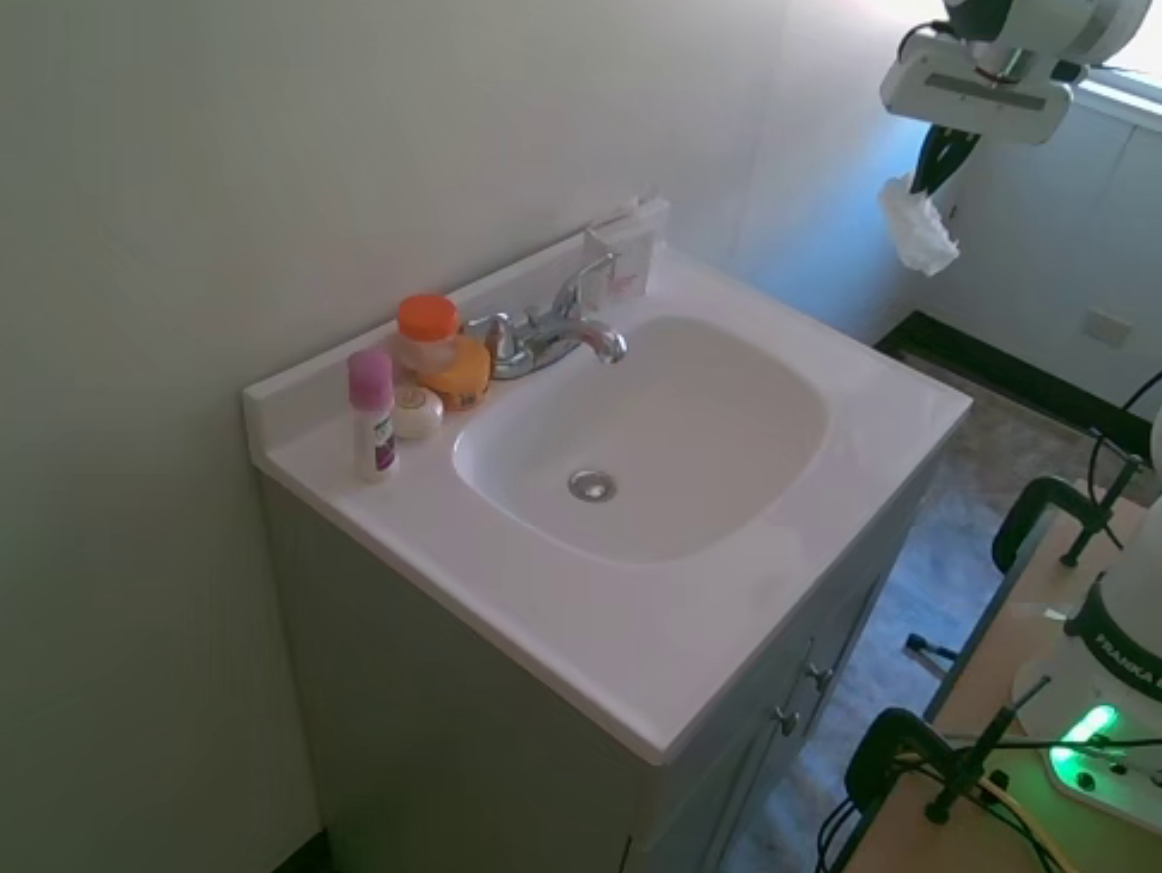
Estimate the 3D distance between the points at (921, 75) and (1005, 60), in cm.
7.9
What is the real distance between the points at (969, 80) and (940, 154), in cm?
8.8
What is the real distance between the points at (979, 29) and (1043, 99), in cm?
22.7
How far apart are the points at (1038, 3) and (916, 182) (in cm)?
30.1
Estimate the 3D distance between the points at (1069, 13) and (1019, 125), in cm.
22.0
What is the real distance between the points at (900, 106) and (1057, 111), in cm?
17.0
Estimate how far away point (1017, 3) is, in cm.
78.0
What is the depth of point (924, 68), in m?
0.948
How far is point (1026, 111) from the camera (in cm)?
99.4
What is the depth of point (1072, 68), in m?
0.942
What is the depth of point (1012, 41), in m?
0.823
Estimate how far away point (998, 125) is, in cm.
100.5
